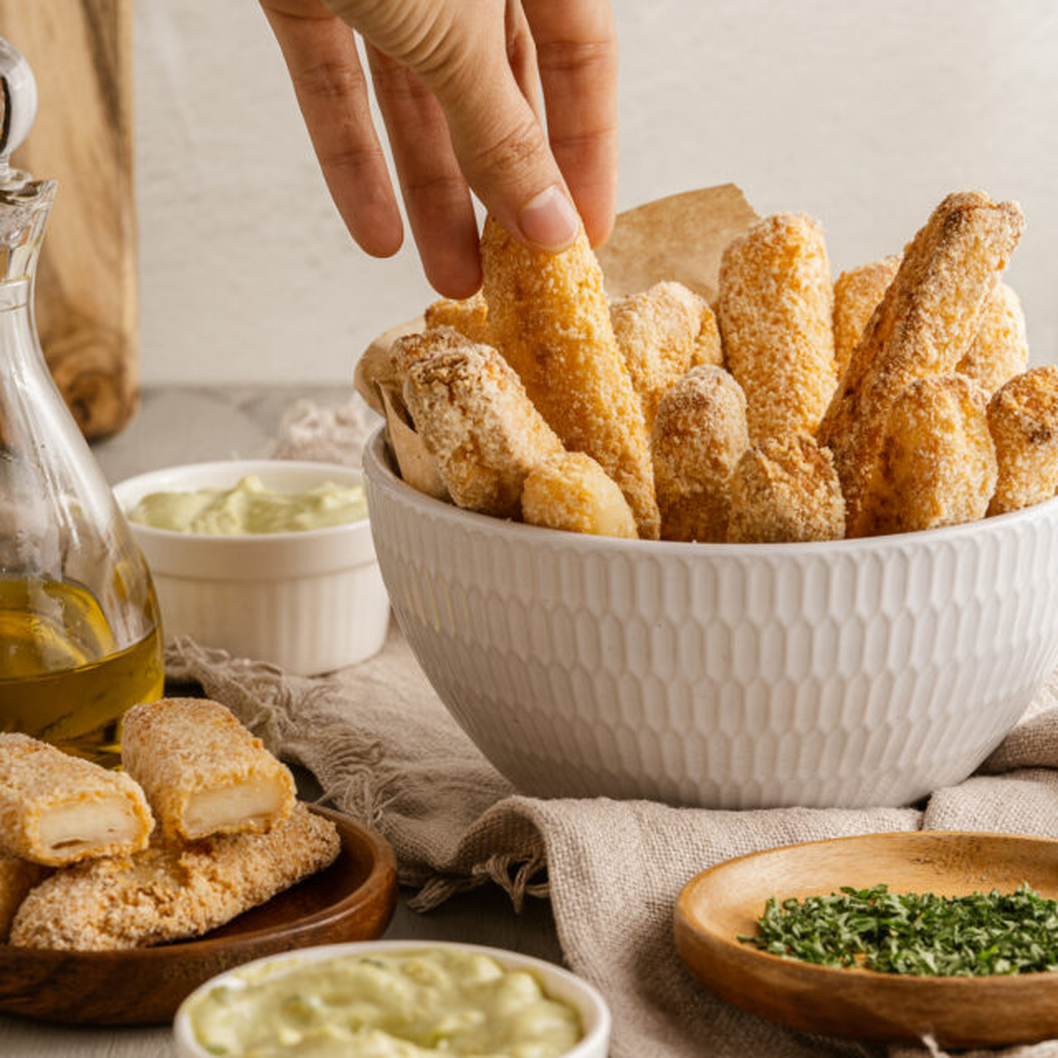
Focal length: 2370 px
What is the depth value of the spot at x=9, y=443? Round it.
23 in

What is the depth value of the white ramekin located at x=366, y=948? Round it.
18 in

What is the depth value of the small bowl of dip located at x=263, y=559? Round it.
27 in

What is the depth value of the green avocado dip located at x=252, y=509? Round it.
28 in

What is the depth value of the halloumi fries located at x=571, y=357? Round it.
21 in

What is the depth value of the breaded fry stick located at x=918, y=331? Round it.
21 in

